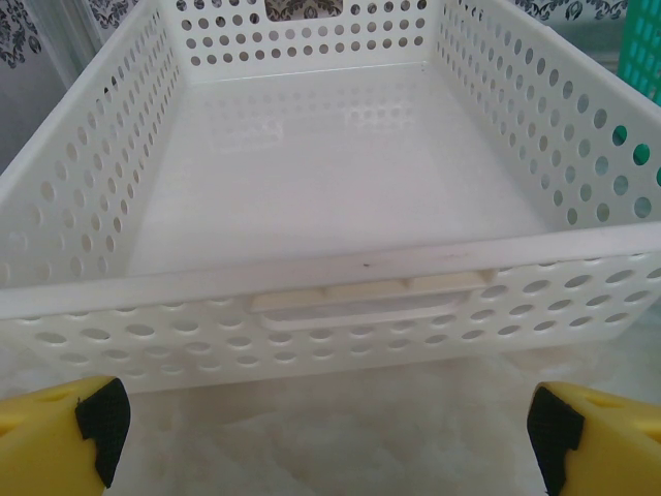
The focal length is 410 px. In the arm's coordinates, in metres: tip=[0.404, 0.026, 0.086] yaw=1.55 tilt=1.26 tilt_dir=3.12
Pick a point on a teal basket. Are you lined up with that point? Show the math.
Teal basket: pixel (638, 69)
Where the gripper would land if it went straight down: (330, 493)
Error right in the image ≈ 0.193 m
Error up in the image ≈ 0.213 m
Image right, in the arm's axes = (cos(yaw), sin(yaw)) = (cos(1.55), sin(1.55)) = (0.021, 1.000)
Image up, in the arm's axes = (-sin(yaw), cos(yaw)) = (-1.000, 0.021)
Move = error right × image right + error up × image up = 0.193 × (0.021, 1.000) + 0.213 × (-1.000, 0.021) = (-0.209, 0.197) m
Target = tip + move = (0.404, 0.026) + (-0.209, 0.197) = (0.195, 0.223) m
Length of the move = √((-0.209)² + 0.197²) = 0.287 m
Lined up (within 0.02 m)? 0.287 ≥ 0.02, so no
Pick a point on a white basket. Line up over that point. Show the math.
White basket: pixel (214, 222)
Where the gripper would land if it went straight down: (330, 493)
Error right in the image ≈ -0.069 m
Error up in the image ≈ 0.145 m
Image right, in the arm's axes = (cos(yaw), sin(yaw)) = (cos(1.55), sin(1.55)) = (0.021, 1.000)
Image up, in the arm's axes = (-sin(yaw), cos(yaw)) = (-1.000, 0.021)
Move = error right × image right + error up × image up = -0.069 × (0.021, 1.000) + 0.145 × (-1.000, 0.021) = (-0.146, -0.066) m
Target = tip + move = (0.404, 0.026) + (-0.146, -0.066) = (0.258, -0.040) m
Length of the move = √((-0.146)² + (-0.066)²) = 0.160 m
Lined up before the move (within 0.02 m)? 0.160 ≥ 0.02, so no
